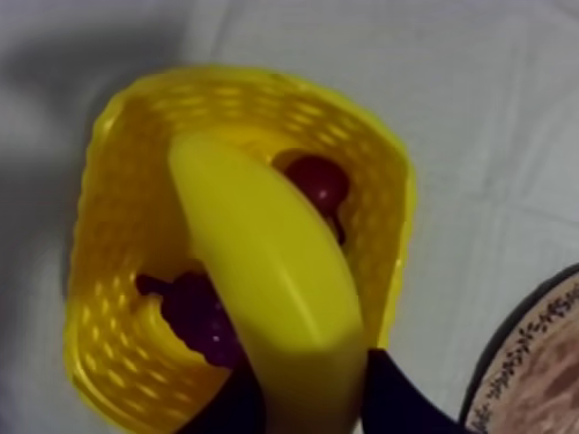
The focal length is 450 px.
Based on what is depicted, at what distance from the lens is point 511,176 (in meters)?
0.35

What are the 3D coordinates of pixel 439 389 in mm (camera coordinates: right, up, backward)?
(132, -152, -357)

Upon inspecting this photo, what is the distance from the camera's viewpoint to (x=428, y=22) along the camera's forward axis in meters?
0.34

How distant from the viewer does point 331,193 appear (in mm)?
306

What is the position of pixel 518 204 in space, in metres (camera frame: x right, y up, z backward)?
(0.199, 0.011, -0.353)

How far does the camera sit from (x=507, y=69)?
0.35 m

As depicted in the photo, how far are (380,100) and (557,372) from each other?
0.31m

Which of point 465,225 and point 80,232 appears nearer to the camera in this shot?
point 80,232

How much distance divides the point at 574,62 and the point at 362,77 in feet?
0.73

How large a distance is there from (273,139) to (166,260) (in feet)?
0.38

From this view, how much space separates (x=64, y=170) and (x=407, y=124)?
0.914 feet

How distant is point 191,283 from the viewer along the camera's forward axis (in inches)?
11.58

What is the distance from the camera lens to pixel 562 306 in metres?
0.35

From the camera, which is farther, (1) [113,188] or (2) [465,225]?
(2) [465,225]

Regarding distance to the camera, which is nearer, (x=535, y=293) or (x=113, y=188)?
(x=113, y=188)

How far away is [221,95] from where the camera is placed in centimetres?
26.2

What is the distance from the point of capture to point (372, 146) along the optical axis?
0.26m

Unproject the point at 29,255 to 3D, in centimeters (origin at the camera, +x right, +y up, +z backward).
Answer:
(-21.8, -3.2, -32.9)

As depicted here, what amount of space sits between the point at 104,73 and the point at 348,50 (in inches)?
7.74

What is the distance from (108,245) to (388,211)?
171 millimetres

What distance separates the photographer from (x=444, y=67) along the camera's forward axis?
34.3 centimetres
